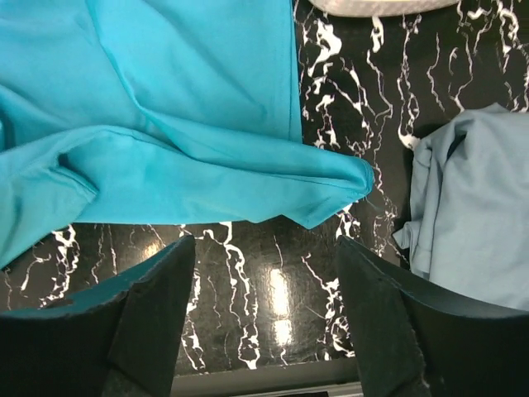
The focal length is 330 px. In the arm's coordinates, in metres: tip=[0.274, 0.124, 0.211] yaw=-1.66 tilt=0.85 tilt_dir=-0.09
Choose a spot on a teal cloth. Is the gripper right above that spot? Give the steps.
Teal cloth: pixel (150, 111)
Spot straight below the gripper: (267, 217)
Offset right in the picture ~ -0.106 m
Offset up in the picture ~ 0.100 m
Picture right, in the arm's axes = (cos(yaw), sin(yaw)) = (cos(-1.66), sin(-1.66)) = (-0.089, -0.996)
Picture up, in the arm's axes = (-sin(yaw), cos(yaw)) = (0.996, -0.089)
Move = offset right * picture right + offset up * picture up = -0.106 * (-0.089, -0.996) + 0.100 * (0.996, -0.089) = (0.109, 0.097) m
Target = tip + move = (0.274, 0.124) + (0.109, 0.097) = (0.383, 0.221) m
Length of the move = sqrt(0.109**2 + 0.097**2) = 0.146 m
Lined up (within 0.02 m)? 0.146 >= 0.02, so no
